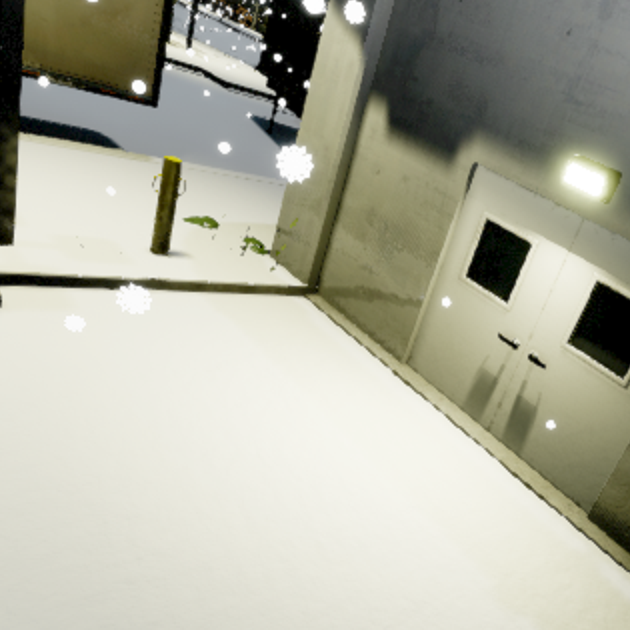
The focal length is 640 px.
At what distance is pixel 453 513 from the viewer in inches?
210

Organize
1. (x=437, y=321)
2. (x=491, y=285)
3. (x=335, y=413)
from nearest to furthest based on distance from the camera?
(x=335, y=413) < (x=491, y=285) < (x=437, y=321)

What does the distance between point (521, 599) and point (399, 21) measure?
257 inches

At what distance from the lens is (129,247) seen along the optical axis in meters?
8.64

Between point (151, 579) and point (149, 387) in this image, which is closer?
point (151, 579)

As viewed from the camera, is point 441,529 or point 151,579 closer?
point 151,579

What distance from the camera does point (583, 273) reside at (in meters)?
5.89

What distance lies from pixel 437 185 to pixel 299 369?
259cm

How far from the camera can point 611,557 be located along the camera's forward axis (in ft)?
17.1

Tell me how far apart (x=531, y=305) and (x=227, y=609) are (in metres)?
4.18

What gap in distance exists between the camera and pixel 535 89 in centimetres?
632

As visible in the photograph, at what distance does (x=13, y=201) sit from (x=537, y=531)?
245 inches

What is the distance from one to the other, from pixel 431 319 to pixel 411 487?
2555 millimetres

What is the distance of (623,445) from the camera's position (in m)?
5.46

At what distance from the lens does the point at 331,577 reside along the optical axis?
14.2ft

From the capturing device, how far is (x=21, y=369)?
586 centimetres

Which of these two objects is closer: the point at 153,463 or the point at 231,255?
the point at 153,463

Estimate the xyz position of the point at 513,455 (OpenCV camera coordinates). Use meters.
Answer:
(2.11, 1.49, 6.47)

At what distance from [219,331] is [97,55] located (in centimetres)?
623

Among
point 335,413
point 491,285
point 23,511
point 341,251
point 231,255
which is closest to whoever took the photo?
point 23,511

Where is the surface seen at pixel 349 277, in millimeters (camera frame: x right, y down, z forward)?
(498, -467, 8699)

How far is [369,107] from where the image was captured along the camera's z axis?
8359 millimetres

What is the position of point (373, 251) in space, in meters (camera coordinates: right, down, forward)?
(0.78, -0.77, 8.29)
